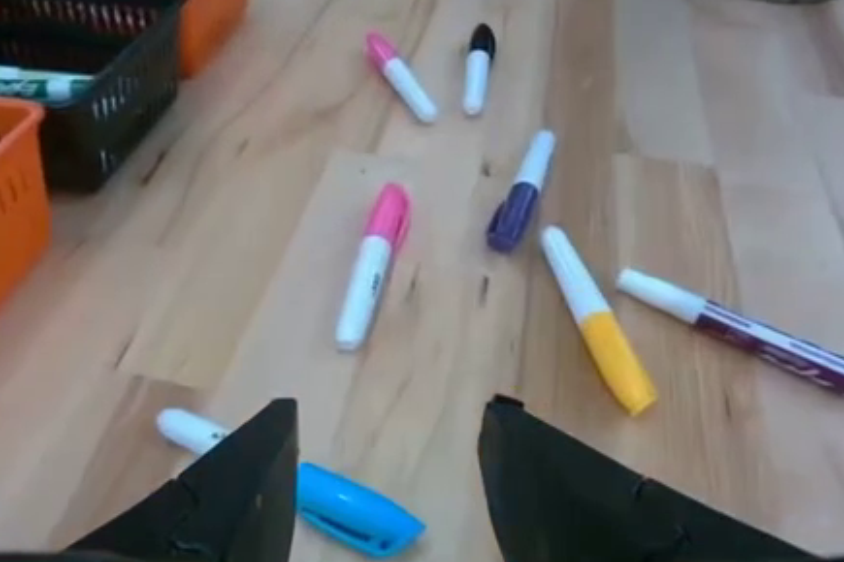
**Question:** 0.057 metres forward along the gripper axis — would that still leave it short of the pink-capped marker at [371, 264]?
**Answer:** yes

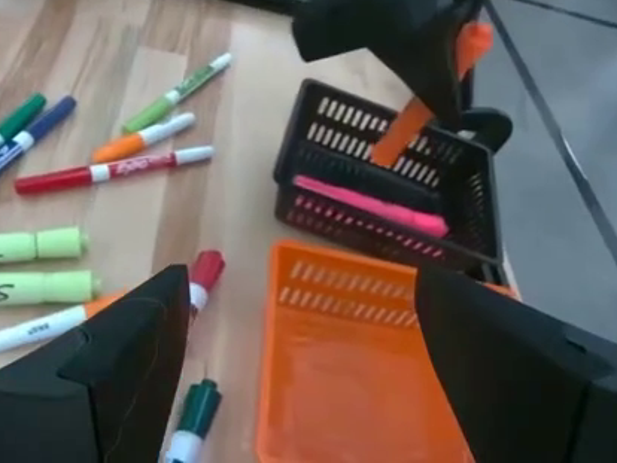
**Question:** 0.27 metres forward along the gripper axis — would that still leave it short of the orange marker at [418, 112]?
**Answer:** no

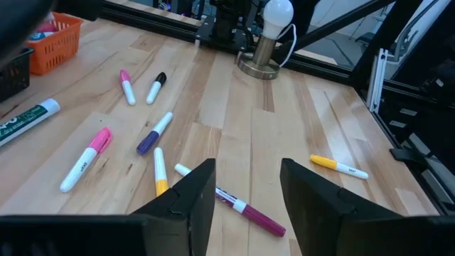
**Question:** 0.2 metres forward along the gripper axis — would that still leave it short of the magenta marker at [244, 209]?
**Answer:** no

